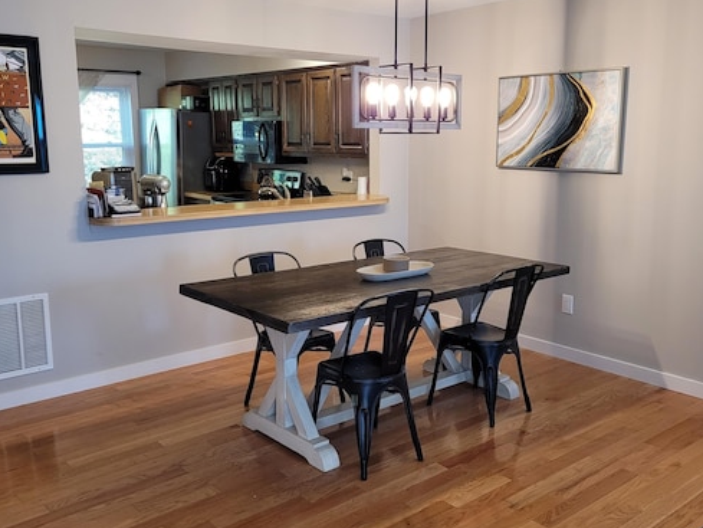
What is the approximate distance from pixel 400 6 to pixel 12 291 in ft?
10.5

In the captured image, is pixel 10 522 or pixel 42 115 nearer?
pixel 10 522

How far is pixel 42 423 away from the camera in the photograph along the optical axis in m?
3.56

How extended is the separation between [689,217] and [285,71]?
3.76 m

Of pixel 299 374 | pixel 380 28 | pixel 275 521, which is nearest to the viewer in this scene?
pixel 275 521

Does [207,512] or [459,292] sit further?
[459,292]

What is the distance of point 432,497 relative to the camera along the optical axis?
9.30ft

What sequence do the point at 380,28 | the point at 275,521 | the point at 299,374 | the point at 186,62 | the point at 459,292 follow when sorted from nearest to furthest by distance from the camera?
the point at 275,521 < the point at 459,292 < the point at 299,374 < the point at 380,28 < the point at 186,62

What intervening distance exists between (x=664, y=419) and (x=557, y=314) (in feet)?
3.72

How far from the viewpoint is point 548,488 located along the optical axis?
9.53 ft

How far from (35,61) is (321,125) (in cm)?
270

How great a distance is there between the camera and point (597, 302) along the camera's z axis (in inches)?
171

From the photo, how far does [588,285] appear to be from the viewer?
172 inches

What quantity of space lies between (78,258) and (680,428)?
11.4 ft

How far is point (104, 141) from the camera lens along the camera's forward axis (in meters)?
7.45

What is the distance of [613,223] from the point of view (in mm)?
4177

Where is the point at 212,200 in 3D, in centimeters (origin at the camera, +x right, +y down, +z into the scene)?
(-145, -66, 687)

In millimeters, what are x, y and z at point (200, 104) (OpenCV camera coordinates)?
(-1694, -1793, 7385)

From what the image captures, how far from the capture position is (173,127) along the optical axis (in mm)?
7228

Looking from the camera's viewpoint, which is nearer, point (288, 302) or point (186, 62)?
point (288, 302)

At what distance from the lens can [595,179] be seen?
423cm

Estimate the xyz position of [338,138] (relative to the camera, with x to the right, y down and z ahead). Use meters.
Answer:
(-0.11, -1.08, 5.67)

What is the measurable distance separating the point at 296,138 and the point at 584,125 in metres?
2.81
